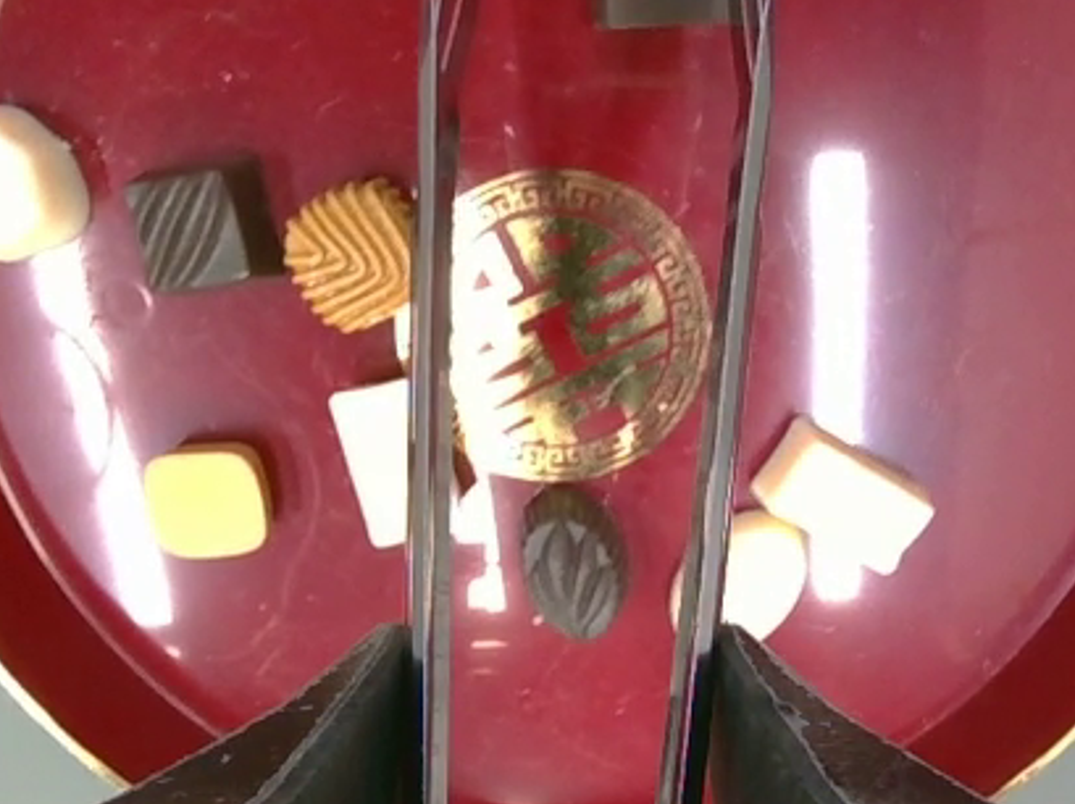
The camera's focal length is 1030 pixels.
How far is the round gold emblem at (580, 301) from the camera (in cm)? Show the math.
Physical size ~ 6.9 cm
Opposite edges: (580, 172), (580, 476)
Apparent size = 476 - 172 = 304 px
Depth = focal length * physical size / apparent size = 1030 * 6.9 / 304 = 23.4 cm
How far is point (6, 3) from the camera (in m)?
0.21
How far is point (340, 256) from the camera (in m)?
0.21
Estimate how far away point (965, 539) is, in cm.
24.9
